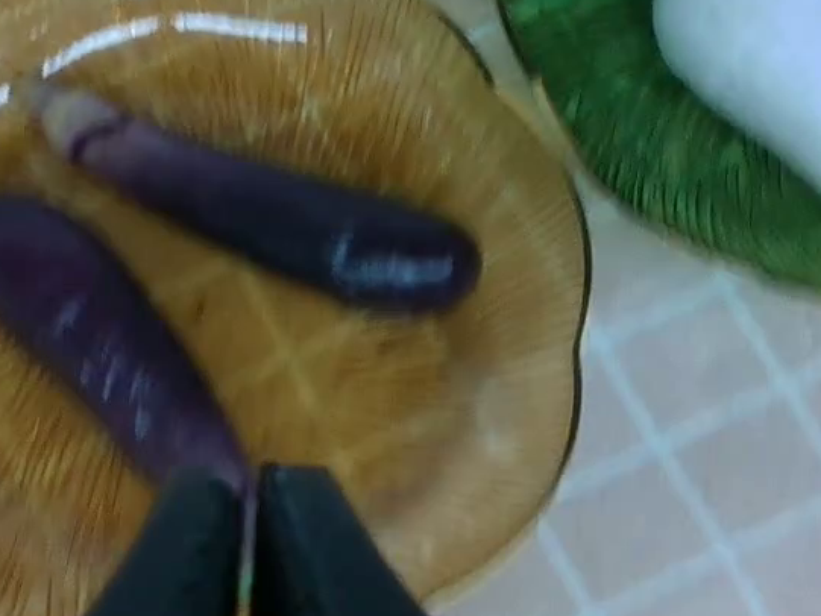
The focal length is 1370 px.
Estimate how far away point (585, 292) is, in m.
0.432
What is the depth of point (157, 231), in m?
0.464
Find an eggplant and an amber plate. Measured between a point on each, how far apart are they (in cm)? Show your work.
Eggplant: pixel (339, 238), depth ~ 41.4 cm
Amber plate: pixel (264, 46), depth ~ 46.6 cm
Difference across the image ~ 6.8 cm
Depth difference = 46.6 - 41.4 = 5.2 cm
Straight-line distance = sqrt(difference across the image**2 + depth difference**2) = sqrt(6.8**2 + 5.2**2) = 8.6 cm
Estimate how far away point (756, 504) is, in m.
0.440
